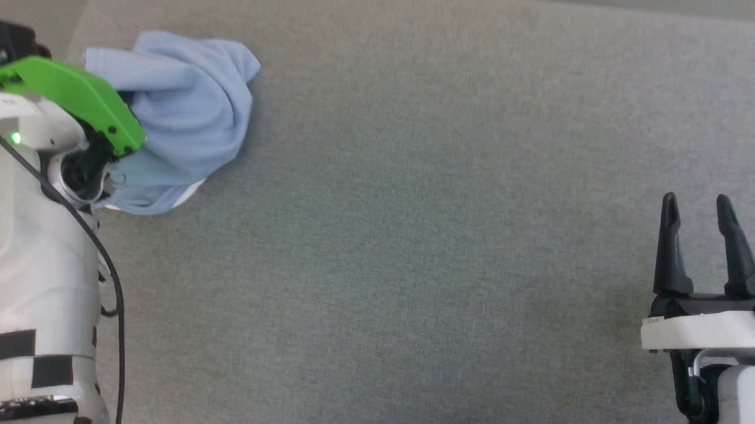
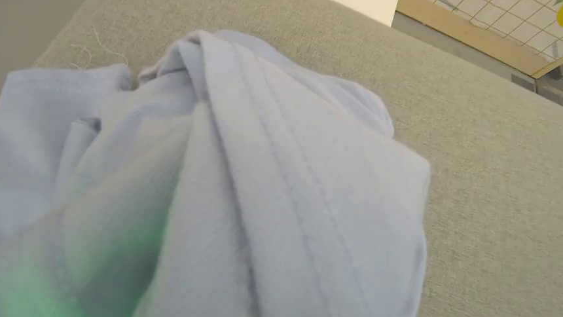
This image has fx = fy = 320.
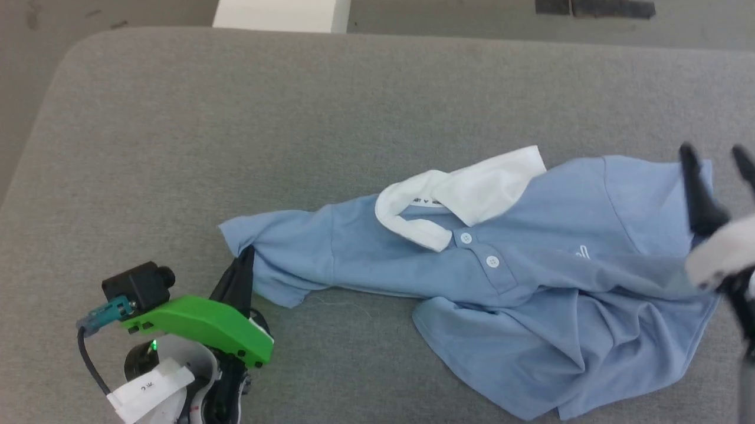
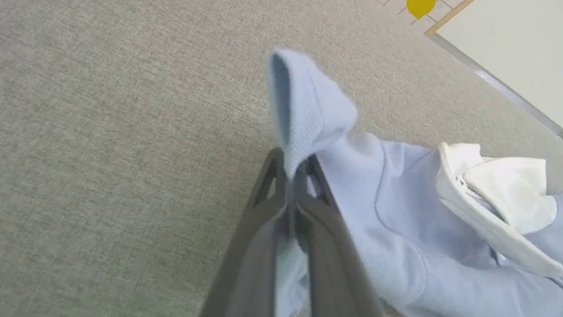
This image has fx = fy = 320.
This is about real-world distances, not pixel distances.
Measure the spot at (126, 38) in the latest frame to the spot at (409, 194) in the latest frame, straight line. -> 7.8 inches
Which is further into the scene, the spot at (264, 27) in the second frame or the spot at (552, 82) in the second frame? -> The spot at (552, 82) in the second frame
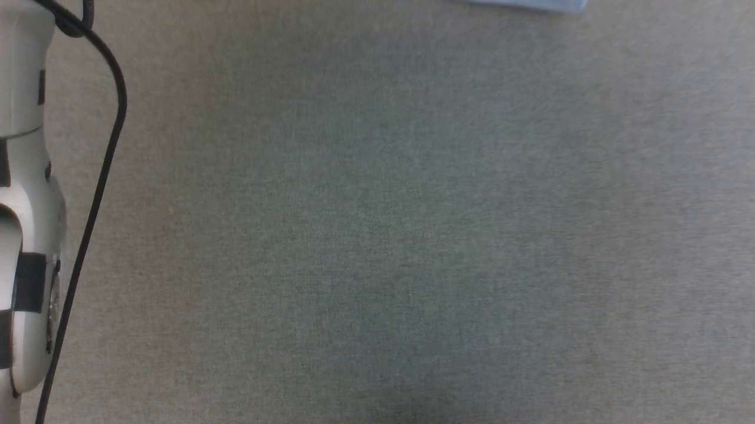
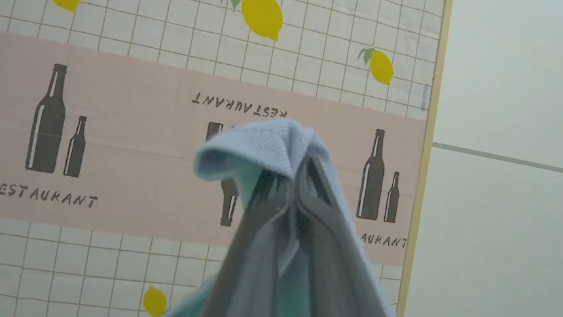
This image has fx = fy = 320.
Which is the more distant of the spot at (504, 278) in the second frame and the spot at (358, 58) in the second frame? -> The spot at (358, 58) in the second frame
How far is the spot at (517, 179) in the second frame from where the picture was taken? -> 10.1 inches
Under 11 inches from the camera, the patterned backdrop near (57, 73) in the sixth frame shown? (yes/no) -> No
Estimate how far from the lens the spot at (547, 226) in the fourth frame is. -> 10.5 inches
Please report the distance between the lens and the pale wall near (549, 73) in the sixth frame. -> 30.5 inches
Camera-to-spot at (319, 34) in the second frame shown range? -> 10.6 inches
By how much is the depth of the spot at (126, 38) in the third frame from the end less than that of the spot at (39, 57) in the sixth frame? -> 14.8 inches
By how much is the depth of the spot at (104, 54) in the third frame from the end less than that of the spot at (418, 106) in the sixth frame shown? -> 19.7 inches
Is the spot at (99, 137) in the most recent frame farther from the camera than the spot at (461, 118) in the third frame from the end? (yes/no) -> Yes
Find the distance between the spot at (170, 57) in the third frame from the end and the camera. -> 7.1 inches
